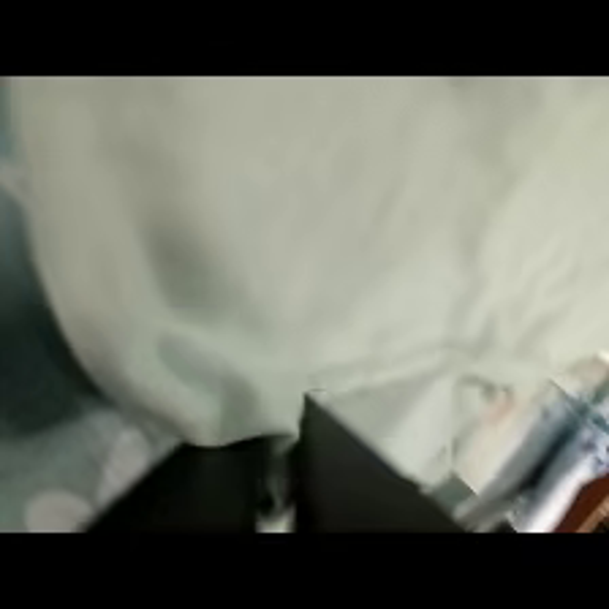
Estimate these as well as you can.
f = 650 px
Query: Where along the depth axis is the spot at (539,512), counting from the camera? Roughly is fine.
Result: 75 centimetres
